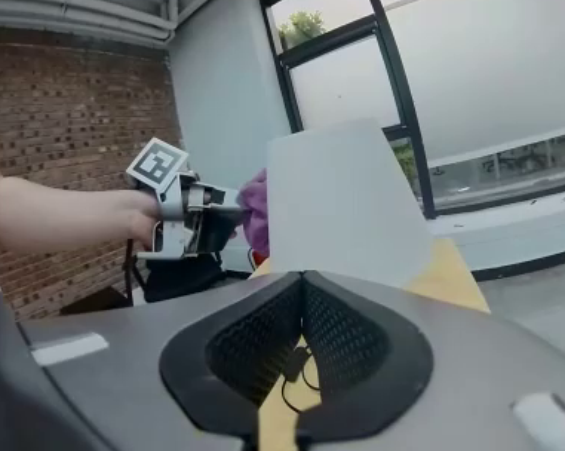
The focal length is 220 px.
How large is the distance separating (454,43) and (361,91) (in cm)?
77.1

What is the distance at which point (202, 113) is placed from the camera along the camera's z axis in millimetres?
1868

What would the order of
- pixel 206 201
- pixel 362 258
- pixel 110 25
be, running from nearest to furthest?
pixel 362 258 → pixel 206 201 → pixel 110 25

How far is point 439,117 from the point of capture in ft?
3.93

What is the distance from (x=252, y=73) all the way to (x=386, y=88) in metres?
1.04

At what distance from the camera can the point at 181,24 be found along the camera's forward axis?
5.307 ft

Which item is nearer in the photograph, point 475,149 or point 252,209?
point 252,209

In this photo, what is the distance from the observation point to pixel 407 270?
0.21 metres

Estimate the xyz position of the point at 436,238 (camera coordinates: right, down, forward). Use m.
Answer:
(0.945, 0.125, 1.245)

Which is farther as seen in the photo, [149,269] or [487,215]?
[149,269]

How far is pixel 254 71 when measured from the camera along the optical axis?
146.3 cm

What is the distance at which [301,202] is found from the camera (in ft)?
0.73

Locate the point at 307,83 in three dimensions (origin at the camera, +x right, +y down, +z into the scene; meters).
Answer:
(0.191, -1.119, 1.538)

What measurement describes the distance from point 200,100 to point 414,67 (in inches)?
72.98

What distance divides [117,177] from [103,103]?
0.64m

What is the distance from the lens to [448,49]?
956mm

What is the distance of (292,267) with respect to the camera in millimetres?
245
